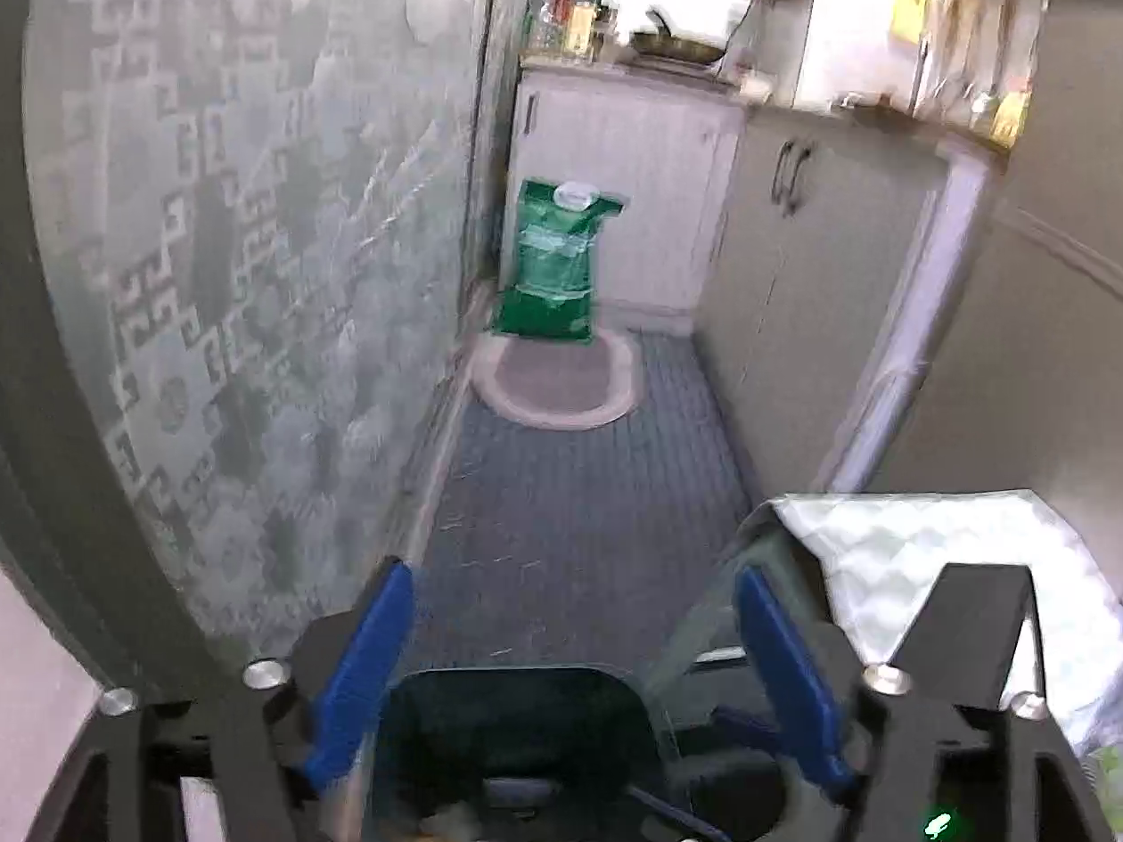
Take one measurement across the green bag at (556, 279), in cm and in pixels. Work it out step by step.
Actual size ≈ 42.0 cm
Edges: (546, 338), (574, 185)
Apparent size = √((574 − 546)² + (338 − 185)²) = 156 px
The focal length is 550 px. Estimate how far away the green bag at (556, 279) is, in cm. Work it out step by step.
Distance from the camera = focal length × actual size ÷ apparent size = 550 × 42.0 ÷ 156 = 148.1 cm
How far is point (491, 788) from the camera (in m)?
0.510
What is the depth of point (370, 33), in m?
0.349
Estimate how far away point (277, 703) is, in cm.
6.7
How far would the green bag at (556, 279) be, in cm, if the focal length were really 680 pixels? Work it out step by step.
Distance from the camera = focal length × actual size ÷ apparent size = 680 × 42.0 ÷ 156 = 183.1 cm
